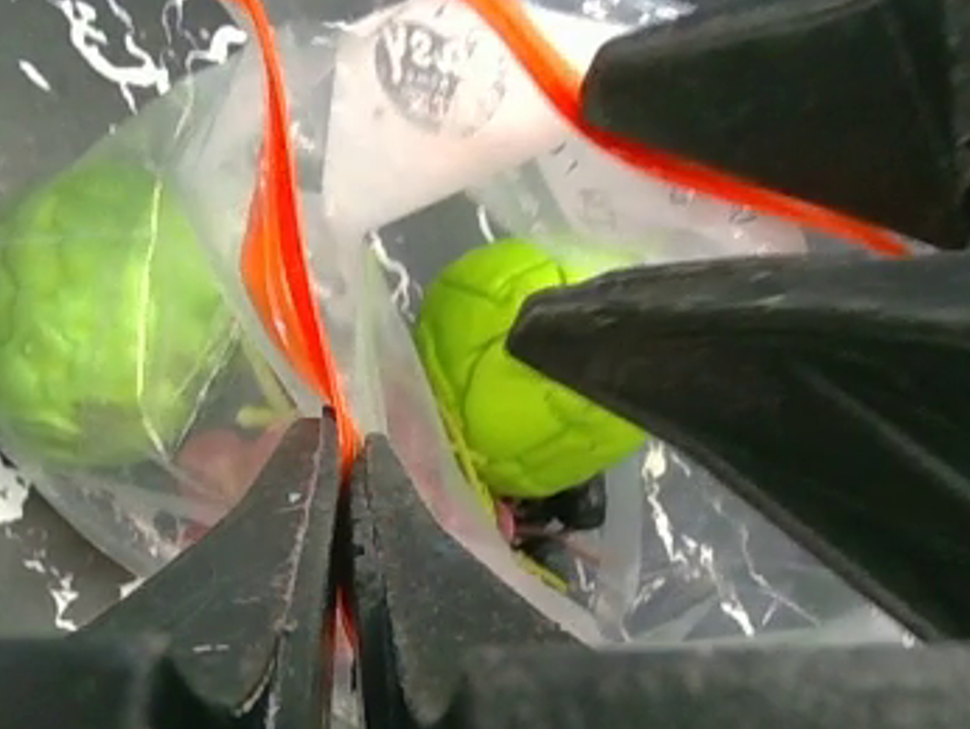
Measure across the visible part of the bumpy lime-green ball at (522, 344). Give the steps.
Real size ≈ 6.1 cm
Endpoints: (508, 243), (545, 495)
Size in the image = √((545 − 508)² + (495 − 243)²) = 255 px
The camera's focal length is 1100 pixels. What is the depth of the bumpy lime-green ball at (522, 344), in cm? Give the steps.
Distance from the camera = focal length × real size / size in the image = 1100 × 6.1 / 255 = 26.3 cm
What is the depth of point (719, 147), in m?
0.179
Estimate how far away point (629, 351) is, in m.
0.136
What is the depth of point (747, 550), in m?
0.405
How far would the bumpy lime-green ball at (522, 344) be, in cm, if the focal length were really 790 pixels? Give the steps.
Distance from the camera = focal length × real size / size in the image = 790 × 6.1 / 255 = 18.9 cm
